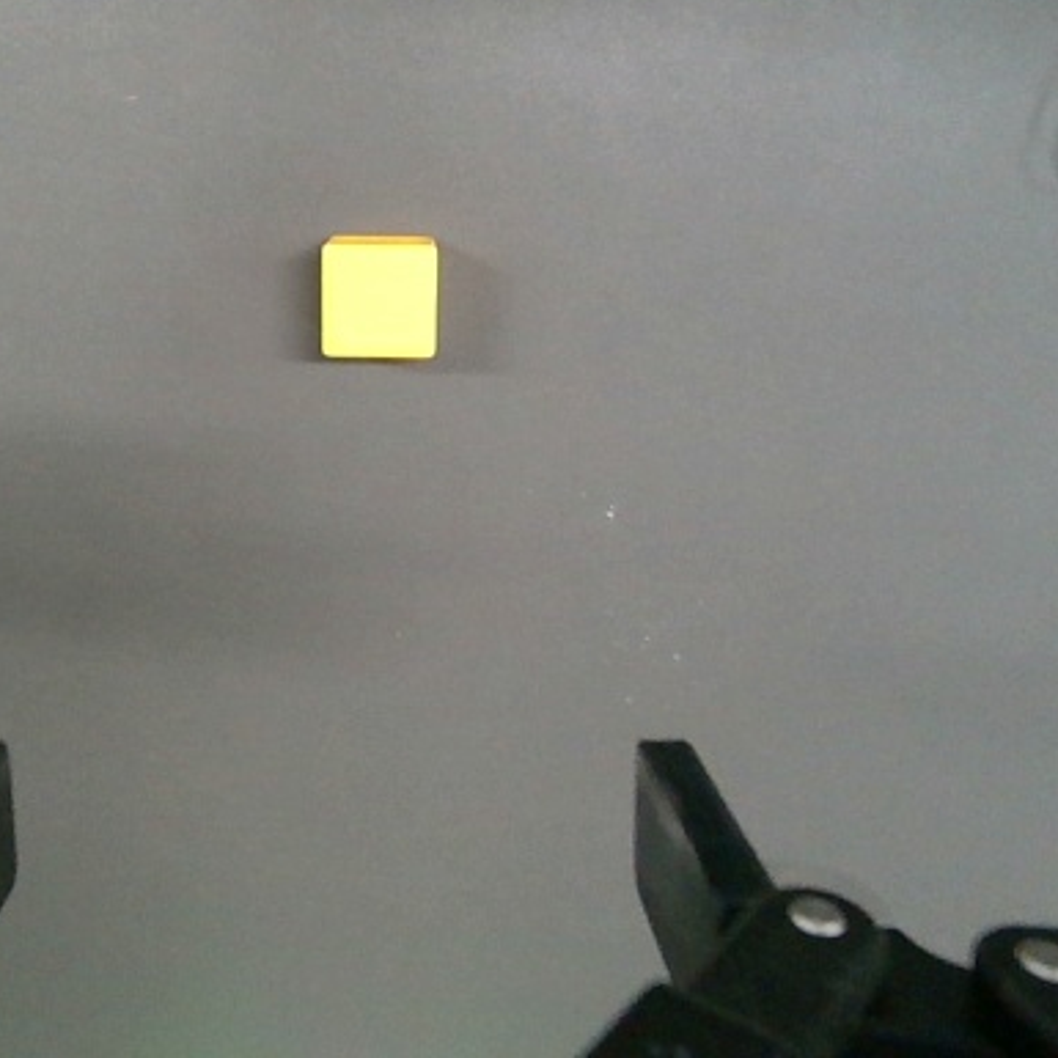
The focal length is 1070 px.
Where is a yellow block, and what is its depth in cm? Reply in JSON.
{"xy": [380, 276], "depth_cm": 46.3}
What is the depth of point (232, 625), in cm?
55.9
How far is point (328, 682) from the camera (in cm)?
56.6
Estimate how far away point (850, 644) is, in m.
0.56
